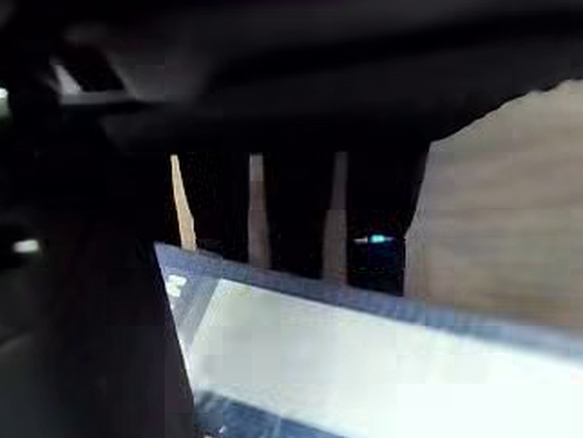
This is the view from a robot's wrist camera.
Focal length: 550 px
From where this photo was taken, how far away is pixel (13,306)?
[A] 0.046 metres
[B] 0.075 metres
[A] 0.046 metres
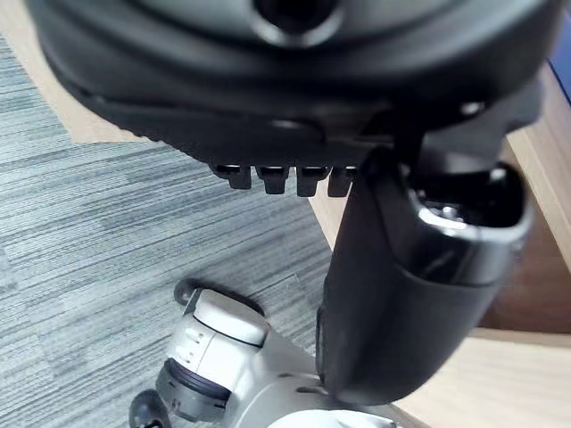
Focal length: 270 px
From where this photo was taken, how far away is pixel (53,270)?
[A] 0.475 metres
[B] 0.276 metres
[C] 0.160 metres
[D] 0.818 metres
[A] 0.475 metres
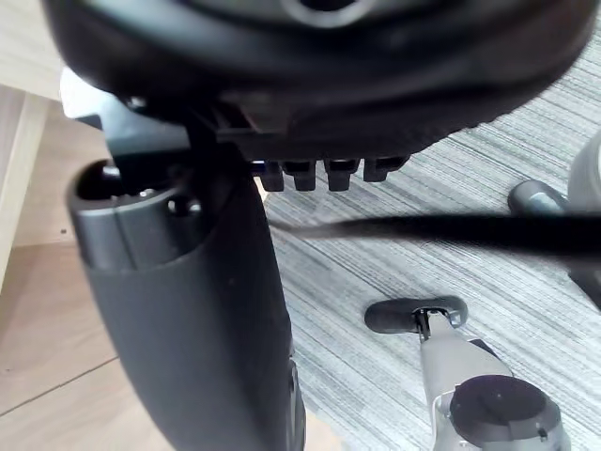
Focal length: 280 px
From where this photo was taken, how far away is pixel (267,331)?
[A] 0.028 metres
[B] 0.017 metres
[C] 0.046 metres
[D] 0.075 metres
[D] 0.075 metres
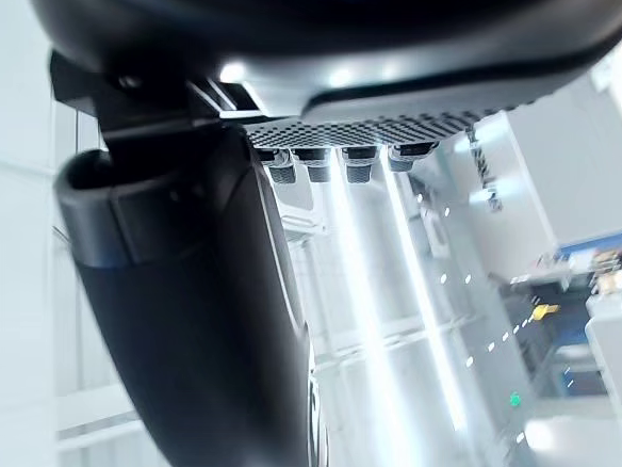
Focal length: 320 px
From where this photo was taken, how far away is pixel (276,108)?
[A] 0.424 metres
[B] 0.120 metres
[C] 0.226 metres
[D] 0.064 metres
[D] 0.064 metres
